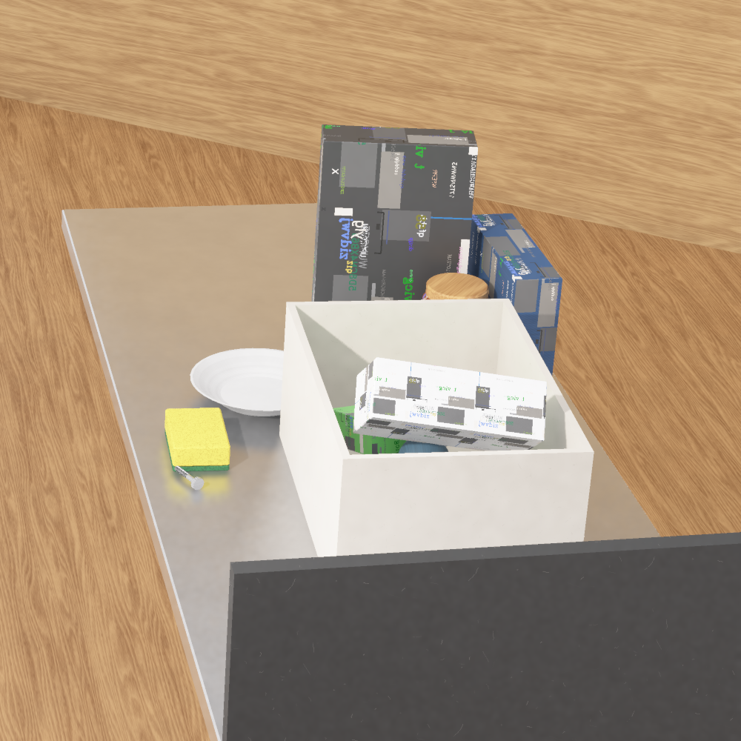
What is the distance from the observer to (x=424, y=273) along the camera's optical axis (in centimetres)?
301.6

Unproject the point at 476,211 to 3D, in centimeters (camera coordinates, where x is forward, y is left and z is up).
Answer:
(561.1, -24.4, 36.4)

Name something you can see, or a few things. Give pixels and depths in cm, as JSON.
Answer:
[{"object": "bolt", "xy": [195, 481], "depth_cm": 271.5}, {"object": "box", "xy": [449, 406], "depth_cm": 251.7}]

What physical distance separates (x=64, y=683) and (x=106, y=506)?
1.844 ft

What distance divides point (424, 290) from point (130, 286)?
1.392 feet

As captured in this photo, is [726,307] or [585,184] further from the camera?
[585,184]

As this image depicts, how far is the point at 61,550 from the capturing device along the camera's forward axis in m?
4.114

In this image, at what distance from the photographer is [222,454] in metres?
2.757

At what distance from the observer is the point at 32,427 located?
14.799 feet

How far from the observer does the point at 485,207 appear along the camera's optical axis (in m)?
5.635

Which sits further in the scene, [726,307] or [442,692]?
[726,307]

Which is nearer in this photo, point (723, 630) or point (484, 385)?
point (723, 630)

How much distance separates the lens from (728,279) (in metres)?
5.346

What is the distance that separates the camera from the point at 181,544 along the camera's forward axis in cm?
261.2

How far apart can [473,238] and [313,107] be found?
2757 mm

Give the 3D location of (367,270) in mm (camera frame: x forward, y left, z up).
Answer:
(3010, 3, 122)

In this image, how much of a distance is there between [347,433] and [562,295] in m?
2.616

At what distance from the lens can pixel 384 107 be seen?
224.14 inches
